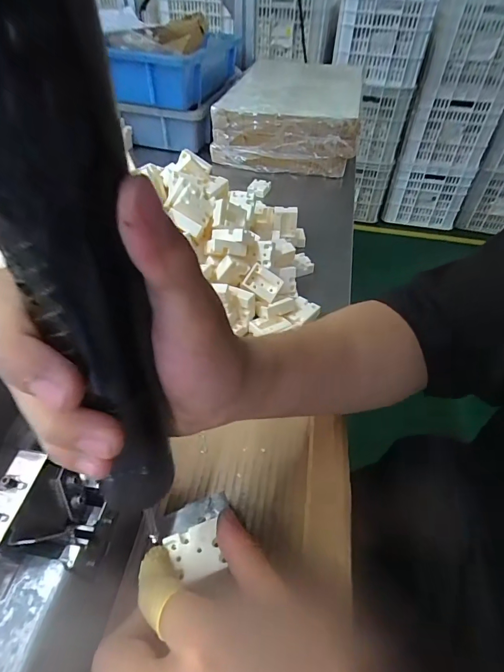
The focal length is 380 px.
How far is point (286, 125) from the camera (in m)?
0.682
